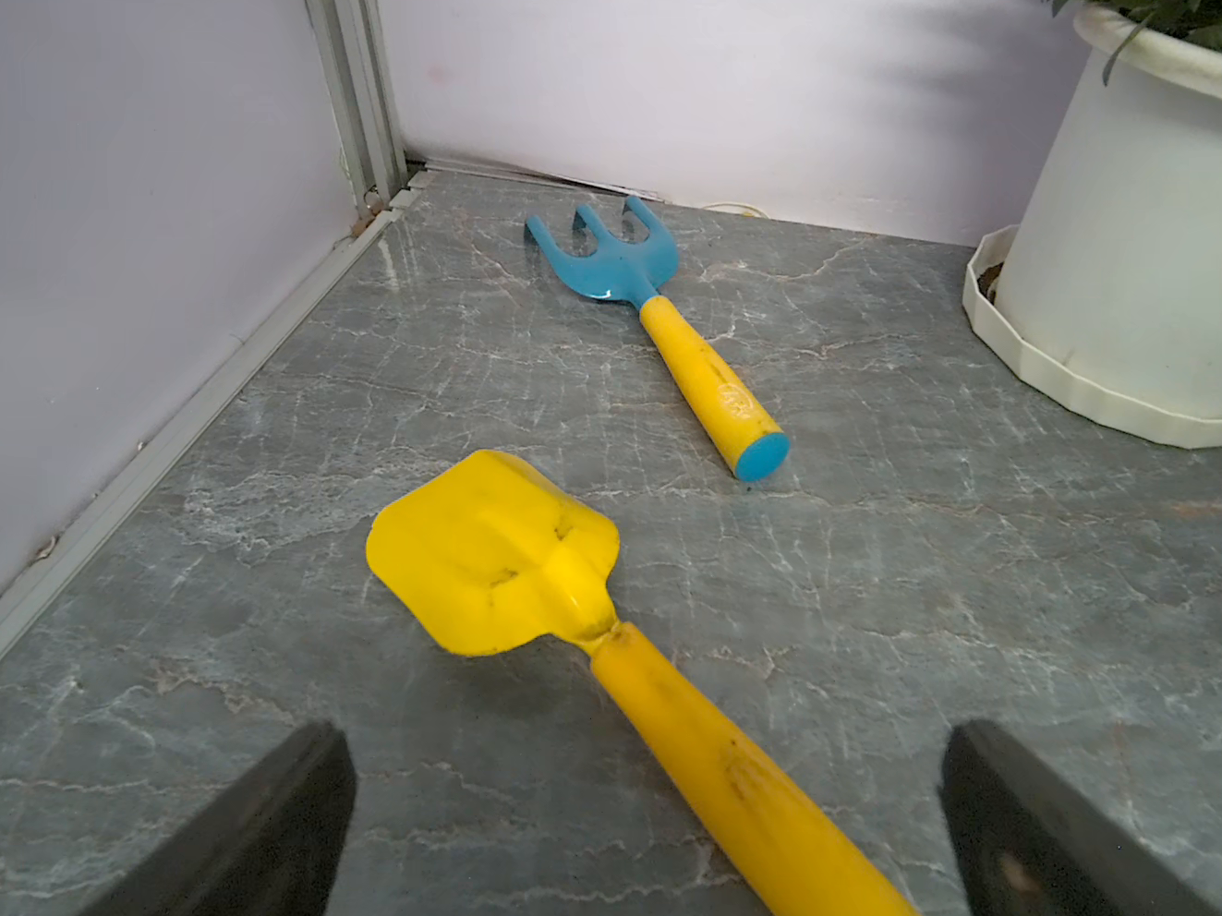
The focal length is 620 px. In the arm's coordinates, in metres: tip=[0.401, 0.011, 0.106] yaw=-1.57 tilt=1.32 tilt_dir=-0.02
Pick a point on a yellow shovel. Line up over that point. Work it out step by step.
Yellow shovel: at (495, 557)
Where the gripper would land: (614, 914)
Gap right in the picture ≈ -0.040 m
Gap up in the picture ≈ 0.081 m
Picture right, in the arm's axes = (cos(yaw), sin(yaw)) = (cos(-1.57), sin(-1.57)) = (0.001, -1.000)
Picture up, in the arm's axes = (-sin(yaw), cos(yaw)) = (1.000, 0.001)
Move = gap right · picture right + gap up · picture up = -0.040 · (0.001, -1.000) + 0.081 · (1.000, 0.001) = (0.081, 0.040) m
New position = tip + move = (0.401, 0.011) + (0.081, 0.040) = (0.482, 0.051) m
Distance to move = √(0.081² + 0.040²) = 0.090 m
Lined up to begin with (within 0.02 m)? 0.090 ≥ 0.02, so no
